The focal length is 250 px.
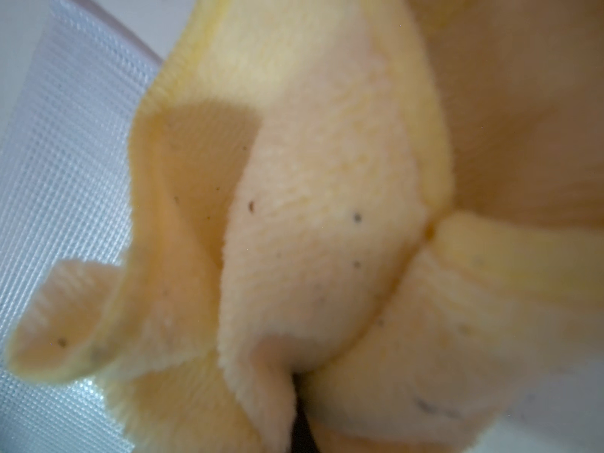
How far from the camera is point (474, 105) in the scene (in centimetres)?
7.4

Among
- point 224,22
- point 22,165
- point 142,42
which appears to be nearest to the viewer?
point 224,22

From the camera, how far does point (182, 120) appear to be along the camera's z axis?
2.67 inches

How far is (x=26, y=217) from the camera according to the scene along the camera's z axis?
112mm

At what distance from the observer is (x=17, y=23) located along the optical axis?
9.4 cm

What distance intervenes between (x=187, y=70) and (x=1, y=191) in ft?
0.439

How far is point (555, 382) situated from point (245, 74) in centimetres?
12.3

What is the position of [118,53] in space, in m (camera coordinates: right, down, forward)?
(-0.070, -0.062, 0.089)

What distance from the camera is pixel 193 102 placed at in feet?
0.220

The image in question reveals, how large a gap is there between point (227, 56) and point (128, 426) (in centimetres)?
9.2

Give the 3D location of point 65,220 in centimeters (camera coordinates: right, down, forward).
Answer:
(-11.2, -0.3, 10.7)

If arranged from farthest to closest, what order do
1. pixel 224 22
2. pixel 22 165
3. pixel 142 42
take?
pixel 22 165 > pixel 142 42 > pixel 224 22

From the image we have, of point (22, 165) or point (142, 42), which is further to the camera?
point (22, 165)

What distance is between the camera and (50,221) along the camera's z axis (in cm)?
10.9

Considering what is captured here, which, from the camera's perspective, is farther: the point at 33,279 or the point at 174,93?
the point at 33,279

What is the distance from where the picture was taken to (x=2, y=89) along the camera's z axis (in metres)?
0.102

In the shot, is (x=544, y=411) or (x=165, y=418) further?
(x=544, y=411)

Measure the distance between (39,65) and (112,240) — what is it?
0.077 meters

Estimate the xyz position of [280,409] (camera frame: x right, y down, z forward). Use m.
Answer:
(-0.006, 0.047, 0.069)

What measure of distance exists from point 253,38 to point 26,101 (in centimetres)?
12.1

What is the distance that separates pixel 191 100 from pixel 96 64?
6.3 centimetres

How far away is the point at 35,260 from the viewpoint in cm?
11.5

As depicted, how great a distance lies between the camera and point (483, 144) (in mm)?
75
